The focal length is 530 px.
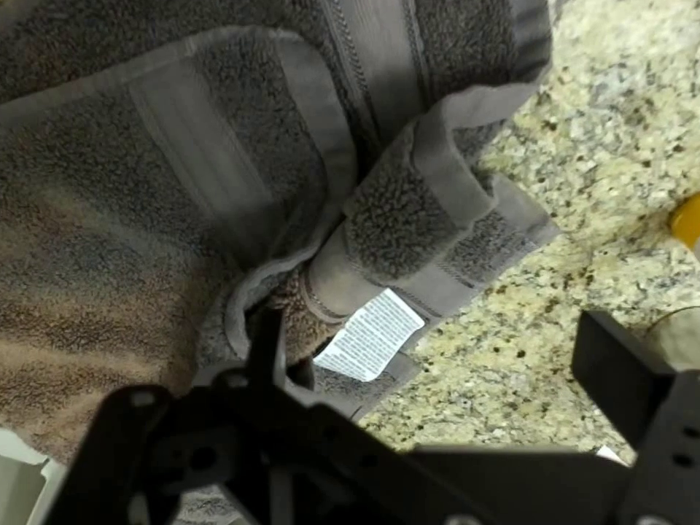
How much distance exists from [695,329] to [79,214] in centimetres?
36.2

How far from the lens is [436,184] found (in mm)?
204

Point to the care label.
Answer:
(371, 336)

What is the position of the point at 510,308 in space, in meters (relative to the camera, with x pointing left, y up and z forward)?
(-0.103, -0.029, 0.346)

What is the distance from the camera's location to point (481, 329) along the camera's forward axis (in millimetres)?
358

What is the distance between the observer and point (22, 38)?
0.223 metres

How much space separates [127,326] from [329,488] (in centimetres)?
25.8

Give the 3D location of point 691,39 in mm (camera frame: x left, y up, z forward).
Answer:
(-155, 101, 248)

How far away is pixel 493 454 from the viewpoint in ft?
0.313

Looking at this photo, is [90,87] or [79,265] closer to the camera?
[90,87]

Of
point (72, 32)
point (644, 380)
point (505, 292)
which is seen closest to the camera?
point (644, 380)

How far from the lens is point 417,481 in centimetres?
7.7

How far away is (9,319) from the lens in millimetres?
310

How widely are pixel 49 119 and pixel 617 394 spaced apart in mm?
246

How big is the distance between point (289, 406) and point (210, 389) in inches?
0.81

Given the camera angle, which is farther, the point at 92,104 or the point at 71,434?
the point at 71,434

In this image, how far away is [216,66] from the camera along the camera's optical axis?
222mm

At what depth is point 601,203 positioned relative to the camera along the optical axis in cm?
30.1
